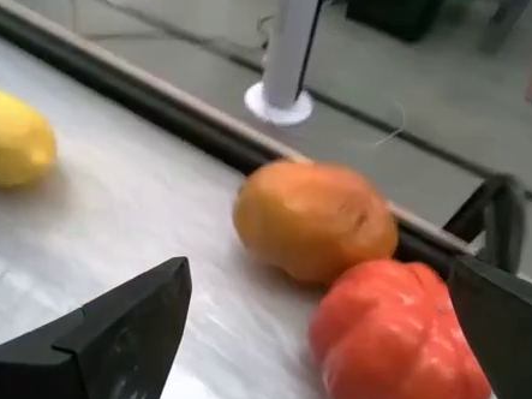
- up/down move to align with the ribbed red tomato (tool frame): down: 48 mm
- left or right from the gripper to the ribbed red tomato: right
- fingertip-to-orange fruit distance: 89 mm
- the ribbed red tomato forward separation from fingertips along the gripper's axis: 32 mm
